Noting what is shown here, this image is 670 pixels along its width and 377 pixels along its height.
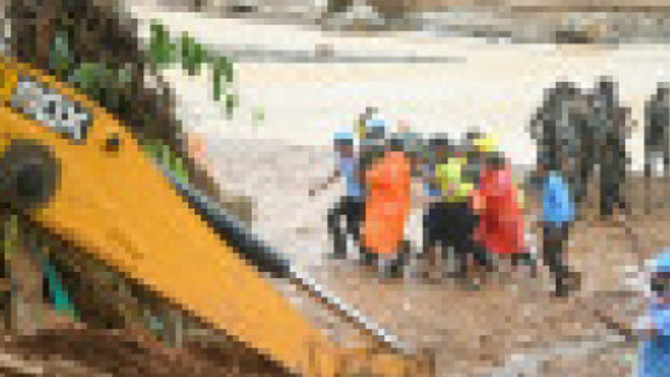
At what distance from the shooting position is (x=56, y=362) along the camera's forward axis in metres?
4.27

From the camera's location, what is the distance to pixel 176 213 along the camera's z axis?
394cm

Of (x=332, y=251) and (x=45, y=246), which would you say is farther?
(x=332, y=251)

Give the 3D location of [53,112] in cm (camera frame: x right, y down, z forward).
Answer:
(-85, -23, 376)

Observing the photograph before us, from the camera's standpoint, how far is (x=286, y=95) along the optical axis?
26452 mm

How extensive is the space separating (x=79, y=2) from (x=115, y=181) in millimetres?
2529

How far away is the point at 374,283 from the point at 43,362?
8.63 m

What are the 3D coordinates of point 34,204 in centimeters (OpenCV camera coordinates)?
(-89, 5, 369)

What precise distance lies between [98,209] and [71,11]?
102 inches

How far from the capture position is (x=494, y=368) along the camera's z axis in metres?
9.67

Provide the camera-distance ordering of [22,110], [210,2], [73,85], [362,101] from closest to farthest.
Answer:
[22,110] < [73,85] < [362,101] < [210,2]

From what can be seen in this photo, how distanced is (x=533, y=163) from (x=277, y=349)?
50.9 feet

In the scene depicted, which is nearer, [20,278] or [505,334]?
[20,278]

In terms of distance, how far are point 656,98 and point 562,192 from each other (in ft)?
17.5

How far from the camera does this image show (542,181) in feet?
54.2

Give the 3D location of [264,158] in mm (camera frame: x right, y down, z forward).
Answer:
(-1113, -476, 19631)

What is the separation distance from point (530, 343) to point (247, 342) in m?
6.70

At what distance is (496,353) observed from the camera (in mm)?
10124

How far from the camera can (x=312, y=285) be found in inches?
164

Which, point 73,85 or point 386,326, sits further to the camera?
point 386,326

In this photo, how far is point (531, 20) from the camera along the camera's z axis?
37.5 metres

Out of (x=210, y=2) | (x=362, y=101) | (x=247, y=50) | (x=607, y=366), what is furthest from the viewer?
(x=210, y=2)

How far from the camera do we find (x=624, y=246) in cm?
1412
